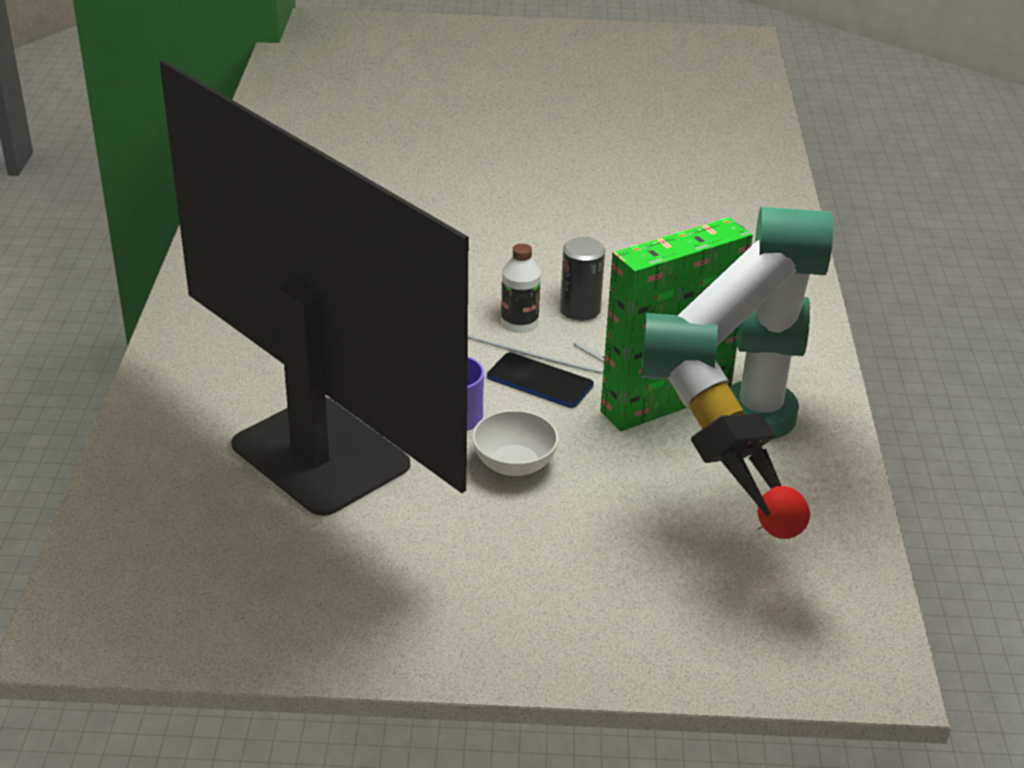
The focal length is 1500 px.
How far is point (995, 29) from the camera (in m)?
5.224
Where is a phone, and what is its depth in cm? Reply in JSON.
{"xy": [540, 380], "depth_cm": 223.4}
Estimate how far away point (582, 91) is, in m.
3.039
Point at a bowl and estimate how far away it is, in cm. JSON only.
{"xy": [515, 442], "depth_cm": 211.7}
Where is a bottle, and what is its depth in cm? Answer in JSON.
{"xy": [520, 291], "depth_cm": 229.9}
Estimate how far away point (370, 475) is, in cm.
204.7
